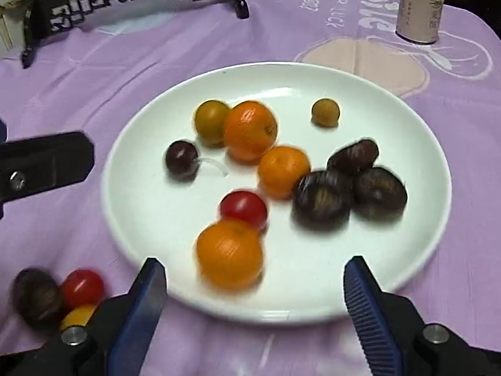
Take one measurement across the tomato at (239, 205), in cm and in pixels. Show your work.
Actual span ≈ 3.0 cm
Endpoints: (221, 200), (267, 214)
Span in the image = √((267 − 221)² + (214 − 200)²) = 48 px
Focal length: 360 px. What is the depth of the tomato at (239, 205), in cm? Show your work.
Depth = focal length × actual span / span in the image = 360 × 3.0 / 48 = 22.5 cm
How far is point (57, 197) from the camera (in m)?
0.277
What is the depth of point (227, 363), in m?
0.186
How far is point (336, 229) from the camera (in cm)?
24.1
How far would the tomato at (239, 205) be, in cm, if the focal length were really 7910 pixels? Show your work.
Depth = focal length × actual span / span in the image = 7910 × 3.0 / 48 = 494.4 cm
